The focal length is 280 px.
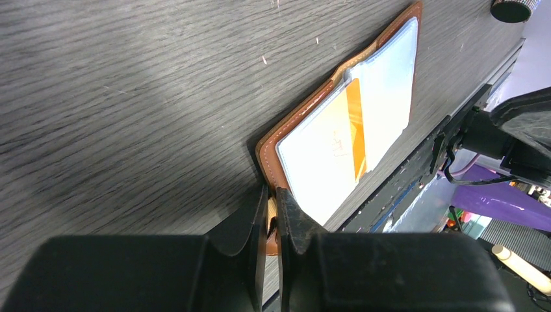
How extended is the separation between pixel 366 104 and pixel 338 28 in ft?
0.173

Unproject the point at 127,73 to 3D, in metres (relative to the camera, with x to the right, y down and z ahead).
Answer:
(-0.044, -0.025, 0.083)

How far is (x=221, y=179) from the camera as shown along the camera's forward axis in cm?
12.8

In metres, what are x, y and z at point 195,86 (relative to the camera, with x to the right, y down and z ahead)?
(-0.029, -0.025, 0.100)

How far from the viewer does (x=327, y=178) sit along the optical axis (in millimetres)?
175

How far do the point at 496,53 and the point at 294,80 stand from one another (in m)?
0.475

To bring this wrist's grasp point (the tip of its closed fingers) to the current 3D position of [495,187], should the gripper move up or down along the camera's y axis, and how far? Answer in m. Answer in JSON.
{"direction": "down", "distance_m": 0.058}

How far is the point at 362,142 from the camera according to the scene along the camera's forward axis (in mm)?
192

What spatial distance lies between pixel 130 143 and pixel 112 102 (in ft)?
0.048

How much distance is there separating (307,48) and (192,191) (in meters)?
0.084

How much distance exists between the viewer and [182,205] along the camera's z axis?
11.8 centimetres

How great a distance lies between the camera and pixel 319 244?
0.126ft

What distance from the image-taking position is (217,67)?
10.4 centimetres

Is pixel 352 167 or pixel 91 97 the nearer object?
pixel 91 97

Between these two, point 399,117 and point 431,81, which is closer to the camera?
point 399,117

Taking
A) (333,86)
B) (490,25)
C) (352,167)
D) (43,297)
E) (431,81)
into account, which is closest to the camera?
(43,297)

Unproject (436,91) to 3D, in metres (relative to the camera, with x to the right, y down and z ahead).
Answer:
(0.173, -0.071, 0.300)

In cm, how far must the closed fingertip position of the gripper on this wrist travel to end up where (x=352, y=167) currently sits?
7.4

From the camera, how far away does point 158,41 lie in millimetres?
86

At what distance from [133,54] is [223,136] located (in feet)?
0.153

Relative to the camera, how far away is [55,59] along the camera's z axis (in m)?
0.070

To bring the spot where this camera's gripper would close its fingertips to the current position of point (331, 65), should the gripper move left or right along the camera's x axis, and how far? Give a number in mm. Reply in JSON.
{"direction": "right", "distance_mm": 33}

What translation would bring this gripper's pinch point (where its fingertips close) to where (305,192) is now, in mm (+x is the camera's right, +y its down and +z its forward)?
(21, 3, 15)

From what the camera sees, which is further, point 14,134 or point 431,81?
point 431,81

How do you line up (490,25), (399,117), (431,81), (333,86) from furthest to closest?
(490,25), (431,81), (399,117), (333,86)

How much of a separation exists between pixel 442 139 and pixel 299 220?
355 millimetres

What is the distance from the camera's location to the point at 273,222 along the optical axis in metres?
0.157
